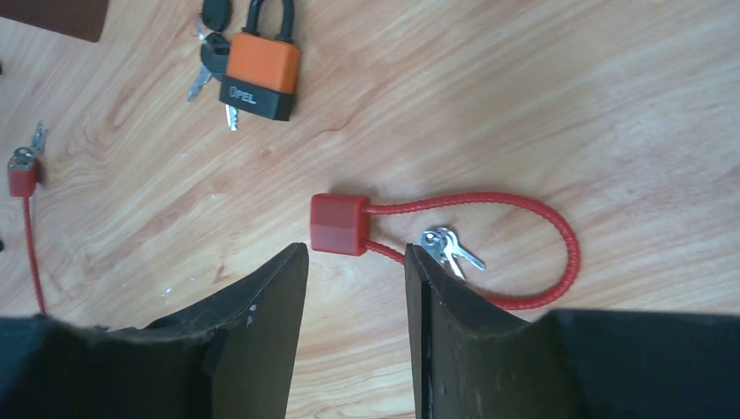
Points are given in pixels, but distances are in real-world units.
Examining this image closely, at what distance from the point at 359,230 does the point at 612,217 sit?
0.121m

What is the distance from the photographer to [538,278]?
0.610ft

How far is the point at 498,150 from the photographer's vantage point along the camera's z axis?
181mm

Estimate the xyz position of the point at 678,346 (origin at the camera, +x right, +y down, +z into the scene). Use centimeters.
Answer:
(2.6, 1.2, 3.1)

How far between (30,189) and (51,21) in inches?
7.65

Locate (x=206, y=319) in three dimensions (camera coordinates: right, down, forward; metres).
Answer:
(-0.032, 0.022, 0.075)

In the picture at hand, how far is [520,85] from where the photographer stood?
17.1 cm

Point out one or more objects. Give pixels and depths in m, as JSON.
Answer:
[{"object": "square red block", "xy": [339, 223], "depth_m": 0.209}, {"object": "orange-and-black padlock", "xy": [262, 78], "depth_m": 0.208}]

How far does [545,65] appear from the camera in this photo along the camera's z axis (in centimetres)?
16.4

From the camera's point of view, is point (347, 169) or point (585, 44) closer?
point (585, 44)

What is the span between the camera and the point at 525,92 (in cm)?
17.0

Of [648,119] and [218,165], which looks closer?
[648,119]

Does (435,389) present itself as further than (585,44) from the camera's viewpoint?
No

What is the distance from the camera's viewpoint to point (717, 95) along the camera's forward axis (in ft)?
0.464

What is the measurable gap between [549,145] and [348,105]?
10.7 cm

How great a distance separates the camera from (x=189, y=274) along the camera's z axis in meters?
0.312

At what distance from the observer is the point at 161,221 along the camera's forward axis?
31.4 centimetres
